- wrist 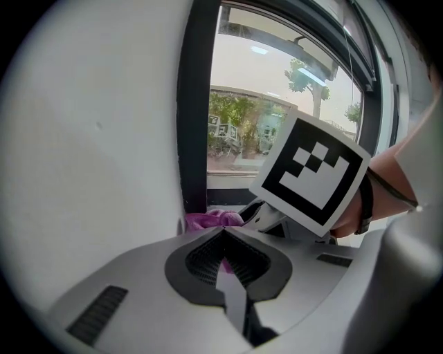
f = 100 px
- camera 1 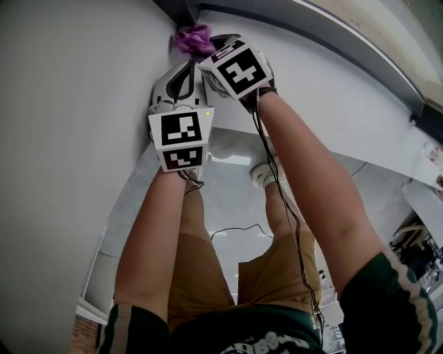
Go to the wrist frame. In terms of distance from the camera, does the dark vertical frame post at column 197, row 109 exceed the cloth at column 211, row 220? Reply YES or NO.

NO

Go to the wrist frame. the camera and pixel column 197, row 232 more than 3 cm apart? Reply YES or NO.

YES

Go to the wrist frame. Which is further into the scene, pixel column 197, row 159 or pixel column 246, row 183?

Pixel column 246, row 183

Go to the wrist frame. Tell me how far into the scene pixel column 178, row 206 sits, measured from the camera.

15.6 cm

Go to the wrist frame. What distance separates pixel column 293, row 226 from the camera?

6.8 cm

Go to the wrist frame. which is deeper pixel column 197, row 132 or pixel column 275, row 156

Pixel column 197, row 132

